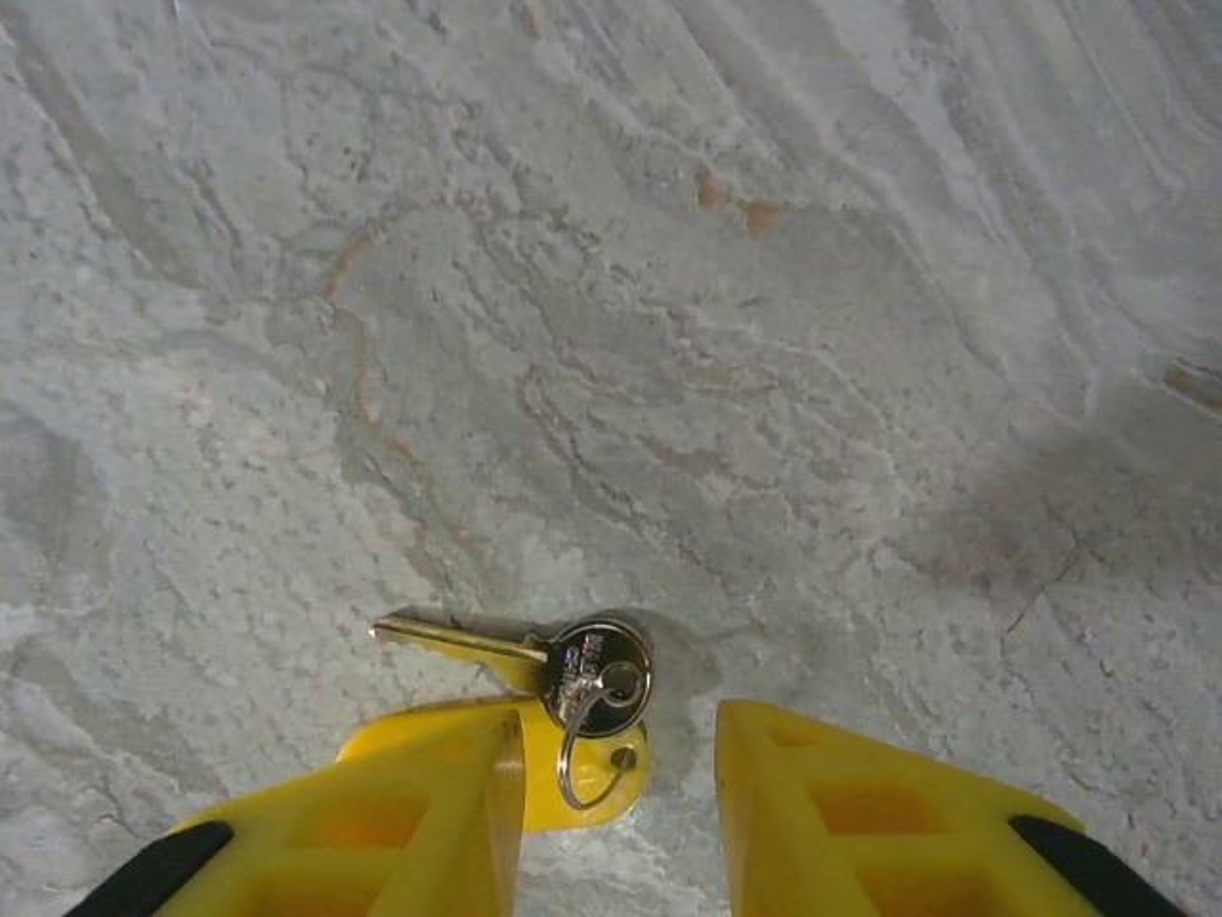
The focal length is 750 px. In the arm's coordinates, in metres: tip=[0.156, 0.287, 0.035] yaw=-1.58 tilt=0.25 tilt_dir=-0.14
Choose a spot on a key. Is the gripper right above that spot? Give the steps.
Key: pixel (596, 673)
Where the gripper would land: (616, 675)
Gap right in the image ≈ -0.003 m
Gap up in the image ≈ 0.001 m
Image right, in the arm's axes = (cos(yaw), sin(yaw)) = (cos(-1.58), sin(-1.58)) = (-0.009, -1.000)
Image up, in the arm's axes = (-sin(yaw), cos(yaw)) = (1.000, -0.009)
Move = gap right · image right + gap up · image up = -0.003 · (-0.009, -1.000) + 0.001 · (1.000, -0.009) = (0.001, 0.003) m
Goal = tip + move = (0.156, 0.287) + (0.001, 0.003) = (0.157, 0.290) m
Length of the move = √(0.001² + 0.003²) = 0.003 m
Lined up (within 0.02 m)? 0.003 < 0.02, so yes
